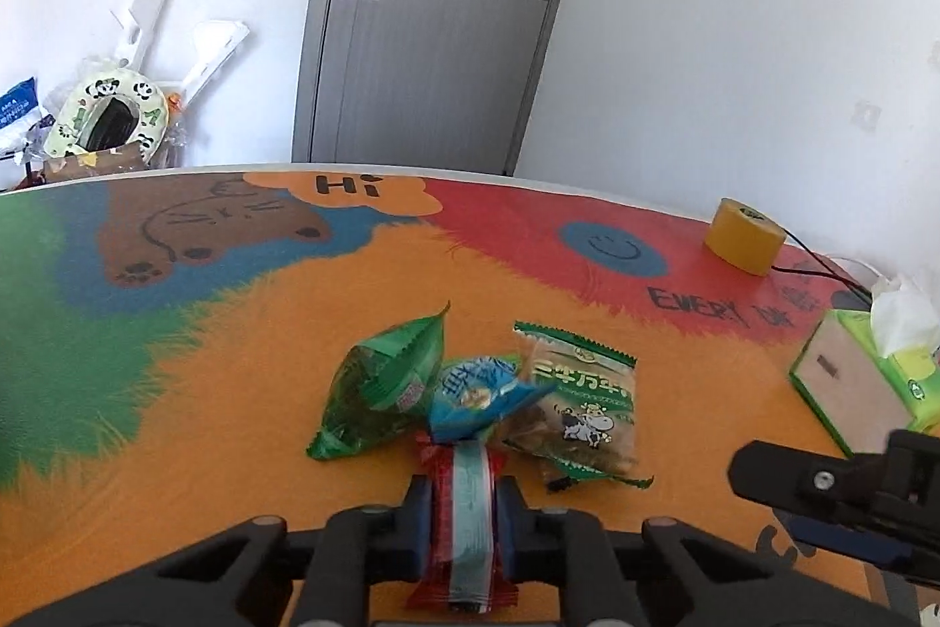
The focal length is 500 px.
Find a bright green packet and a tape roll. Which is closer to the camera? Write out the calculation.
Bright green packet: pixel (379, 385), depth ~ 15.7 cm
Tape roll: pixel (743, 235), depth ~ 42.2 cm
Compare the depths: 15.7 < 42.2
Answer: bright green packet
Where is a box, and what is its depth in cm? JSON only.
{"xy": [865, 395], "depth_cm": 23.2}
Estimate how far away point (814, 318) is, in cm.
39.8
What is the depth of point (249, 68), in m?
1.351
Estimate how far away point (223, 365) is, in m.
0.202
